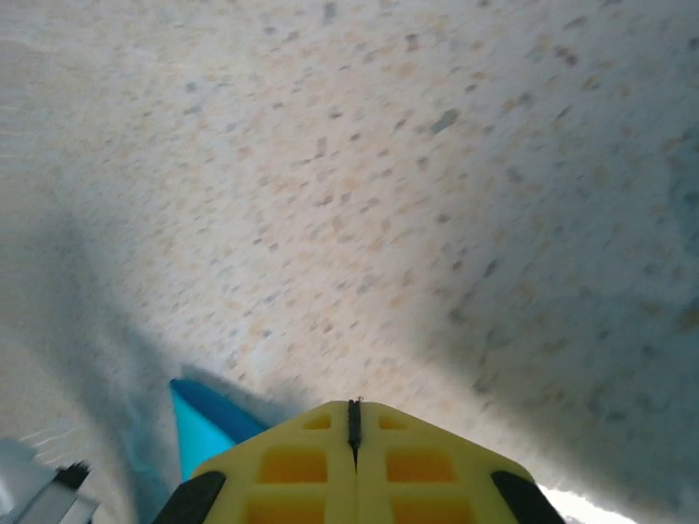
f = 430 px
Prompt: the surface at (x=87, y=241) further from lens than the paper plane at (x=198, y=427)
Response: Yes

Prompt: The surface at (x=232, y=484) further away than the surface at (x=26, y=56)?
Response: No

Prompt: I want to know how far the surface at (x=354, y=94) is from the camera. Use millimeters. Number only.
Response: 111

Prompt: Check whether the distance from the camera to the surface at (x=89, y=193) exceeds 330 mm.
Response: No

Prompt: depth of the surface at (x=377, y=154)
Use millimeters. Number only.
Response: 108

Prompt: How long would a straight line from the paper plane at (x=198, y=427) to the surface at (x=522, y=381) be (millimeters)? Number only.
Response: 128

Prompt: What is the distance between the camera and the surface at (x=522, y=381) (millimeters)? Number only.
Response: 91

